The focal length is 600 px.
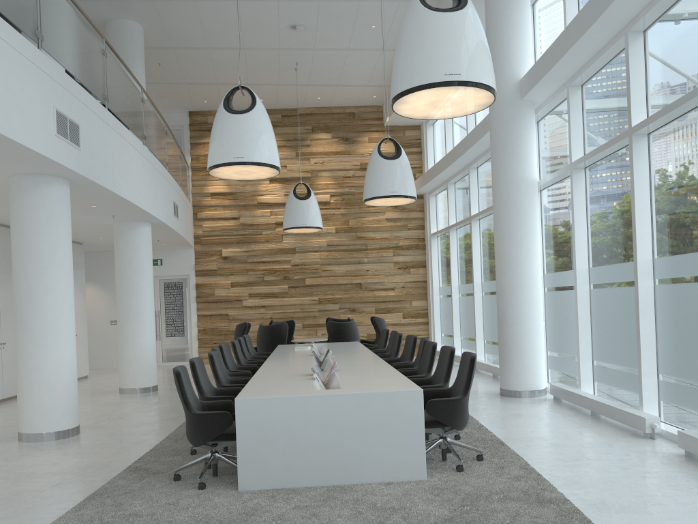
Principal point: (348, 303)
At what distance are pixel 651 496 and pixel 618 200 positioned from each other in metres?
3.96

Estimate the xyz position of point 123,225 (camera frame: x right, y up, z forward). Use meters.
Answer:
(-4.02, 1.40, 10.78)

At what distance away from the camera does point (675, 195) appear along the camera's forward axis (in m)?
5.94

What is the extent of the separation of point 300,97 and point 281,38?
338 cm

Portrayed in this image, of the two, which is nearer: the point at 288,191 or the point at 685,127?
the point at 685,127

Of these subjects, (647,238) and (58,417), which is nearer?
(647,238)

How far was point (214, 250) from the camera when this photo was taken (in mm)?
16001

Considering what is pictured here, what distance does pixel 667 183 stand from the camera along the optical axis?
6.06 meters

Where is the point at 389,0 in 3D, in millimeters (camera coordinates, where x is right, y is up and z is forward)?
(705, 5274, 10511)

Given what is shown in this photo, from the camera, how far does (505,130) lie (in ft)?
28.7

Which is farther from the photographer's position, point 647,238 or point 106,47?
point 106,47

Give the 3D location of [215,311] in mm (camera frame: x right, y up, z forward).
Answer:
(-3542, -199, 15986)

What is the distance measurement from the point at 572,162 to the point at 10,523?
289 inches

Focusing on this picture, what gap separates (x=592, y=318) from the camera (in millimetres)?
7939

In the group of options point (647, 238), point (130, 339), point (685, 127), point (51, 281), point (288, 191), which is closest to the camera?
point (685, 127)

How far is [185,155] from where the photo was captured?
15998 mm

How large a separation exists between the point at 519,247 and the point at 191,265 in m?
9.86

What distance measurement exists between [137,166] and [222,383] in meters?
4.58

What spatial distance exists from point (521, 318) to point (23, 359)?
6490 mm

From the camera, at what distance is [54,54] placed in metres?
6.67

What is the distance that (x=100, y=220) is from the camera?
10636 mm

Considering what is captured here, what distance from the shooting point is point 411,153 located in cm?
1611

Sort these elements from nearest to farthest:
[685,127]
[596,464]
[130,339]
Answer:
[596,464] → [685,127] → [130,339]
